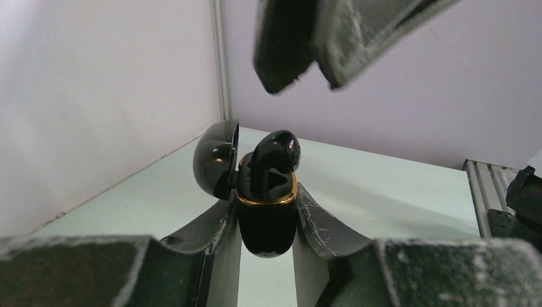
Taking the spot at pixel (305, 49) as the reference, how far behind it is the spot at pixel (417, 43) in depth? roughly 54.5 cm
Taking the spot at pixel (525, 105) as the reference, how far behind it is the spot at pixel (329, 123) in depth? roughly 22.0 cm
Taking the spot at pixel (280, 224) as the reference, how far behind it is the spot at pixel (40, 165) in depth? roughly 40.5 cm
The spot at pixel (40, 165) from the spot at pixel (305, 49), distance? roughly 59.5 cm
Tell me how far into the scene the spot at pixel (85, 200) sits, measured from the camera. roughly 57.7 cm
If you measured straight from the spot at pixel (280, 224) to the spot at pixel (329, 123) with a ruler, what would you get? roughly 75.2 cm
